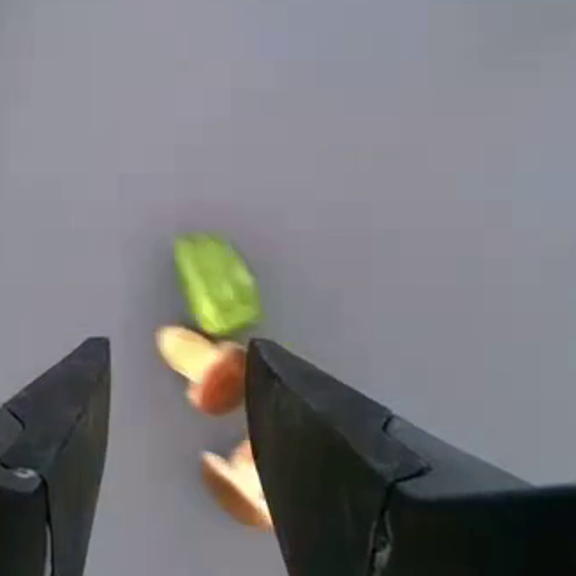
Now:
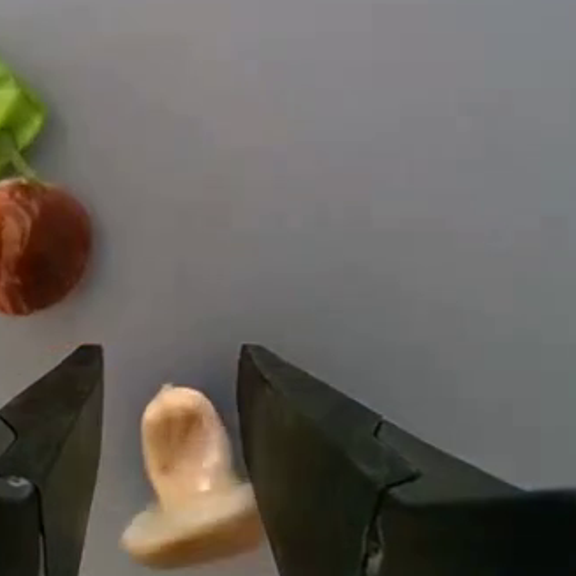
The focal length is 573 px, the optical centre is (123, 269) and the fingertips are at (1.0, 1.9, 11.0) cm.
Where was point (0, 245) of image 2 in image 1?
[225, 380]
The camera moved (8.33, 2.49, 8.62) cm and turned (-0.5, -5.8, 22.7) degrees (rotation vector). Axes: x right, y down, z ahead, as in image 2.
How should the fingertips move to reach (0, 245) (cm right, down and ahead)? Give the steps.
Match in image 1: (225, 380)
Lens distortion: small
Without the rotation = (225, 380) rotated by (0.5, 5.8, -22.7) degrees = (320, 317)
Parallax in x = 320 - 0 = 320 px
Pixels from centre = 320 - 123 = 197 px
Depth = (focal length · move right - pixels from centre · move ahead) / parallax = (573 · 8.33 - 197 · 8.62) / 320 = (4773.09 - 1698.14) / 320 = 3074.95 / 320 = 9.6 cm
Right of the camera = (x - centre x) · depth / focal length = (0 - 123) · 9.6 / 573 = -2.1 cm
Down from the camera = (y - centre y) · depth / focal length = (245 - 269) · 9.6 / 573 = -0.4 cm
Offset = (right, down, depth) - fingertips = (-2.1, -0.4, 9.6) - (1.0, 1.9, 11.0) = (-3.1, -2.3, -1.4) cm
Between the fingers? no
